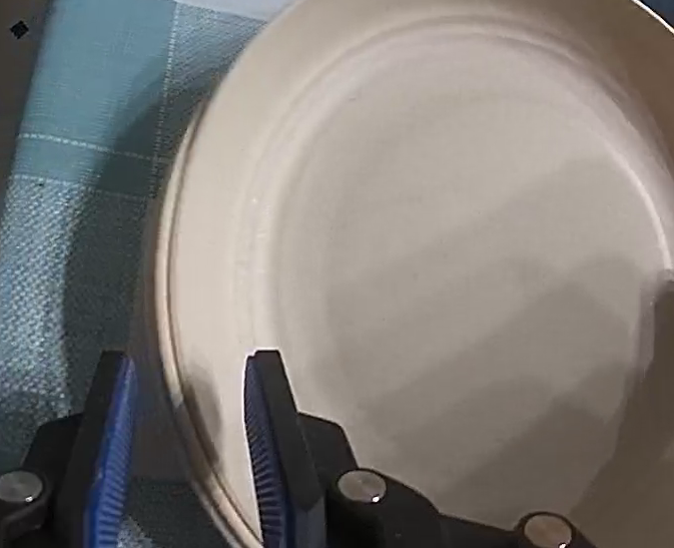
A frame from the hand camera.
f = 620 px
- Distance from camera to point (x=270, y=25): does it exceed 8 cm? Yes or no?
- yes
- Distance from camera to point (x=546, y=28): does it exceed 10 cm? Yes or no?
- yes
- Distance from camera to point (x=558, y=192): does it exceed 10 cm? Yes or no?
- yes
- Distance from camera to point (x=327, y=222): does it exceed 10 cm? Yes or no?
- yes
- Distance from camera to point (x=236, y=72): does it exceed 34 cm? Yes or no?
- no
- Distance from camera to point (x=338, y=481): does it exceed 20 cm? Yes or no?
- no
